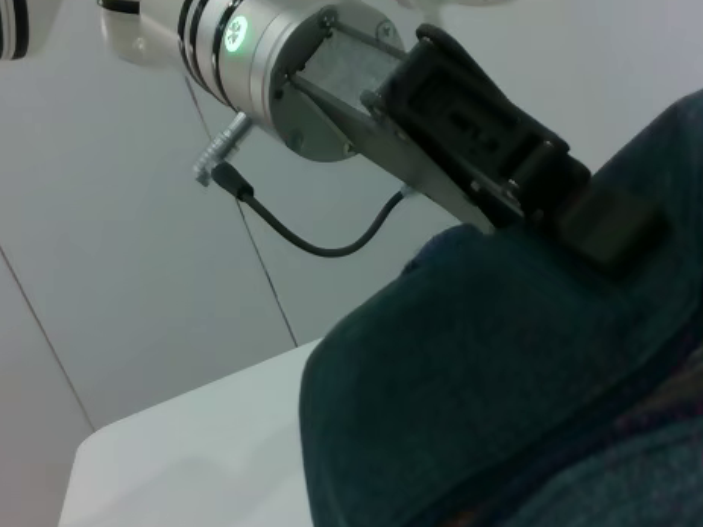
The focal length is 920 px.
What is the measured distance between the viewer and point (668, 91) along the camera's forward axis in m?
0.76

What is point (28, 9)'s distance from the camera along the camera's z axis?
37.6cm

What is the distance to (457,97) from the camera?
22.0 centimetres

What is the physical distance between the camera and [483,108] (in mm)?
218

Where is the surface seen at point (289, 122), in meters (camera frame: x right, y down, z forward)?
(-0.020, -0.045, 0.292)

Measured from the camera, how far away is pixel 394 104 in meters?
0.22

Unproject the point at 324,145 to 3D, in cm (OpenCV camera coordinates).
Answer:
(-0.9, -3.9, 30.1)

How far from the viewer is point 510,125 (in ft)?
0.70

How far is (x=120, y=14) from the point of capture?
1.299 ft

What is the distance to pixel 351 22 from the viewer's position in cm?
28.2

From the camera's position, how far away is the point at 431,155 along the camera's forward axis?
0.751ft
